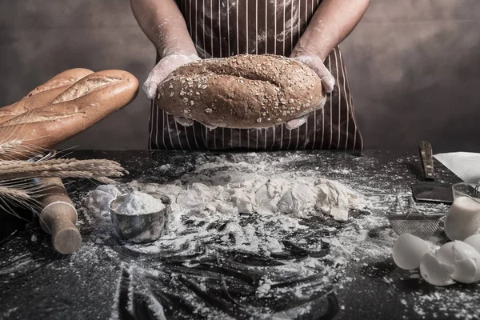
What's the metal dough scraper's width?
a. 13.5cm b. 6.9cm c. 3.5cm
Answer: b
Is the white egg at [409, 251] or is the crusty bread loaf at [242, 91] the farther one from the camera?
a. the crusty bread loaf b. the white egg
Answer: a
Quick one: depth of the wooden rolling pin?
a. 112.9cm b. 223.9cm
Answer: a
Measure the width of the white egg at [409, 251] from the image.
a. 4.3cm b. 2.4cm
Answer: a
